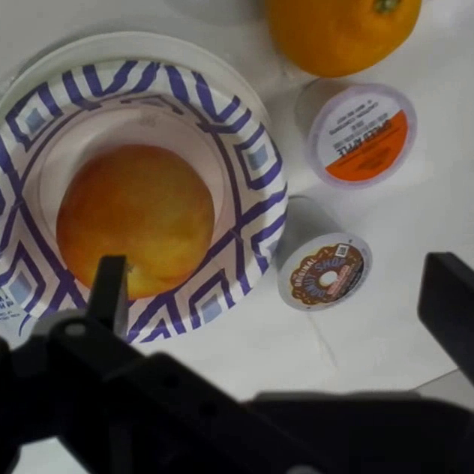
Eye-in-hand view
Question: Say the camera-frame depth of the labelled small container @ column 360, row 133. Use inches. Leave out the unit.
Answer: 10

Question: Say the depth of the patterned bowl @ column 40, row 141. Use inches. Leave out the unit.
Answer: 10

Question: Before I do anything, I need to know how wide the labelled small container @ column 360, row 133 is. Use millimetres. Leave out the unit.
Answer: 52

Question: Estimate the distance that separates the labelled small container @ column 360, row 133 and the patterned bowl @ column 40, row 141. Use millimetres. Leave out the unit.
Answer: 148

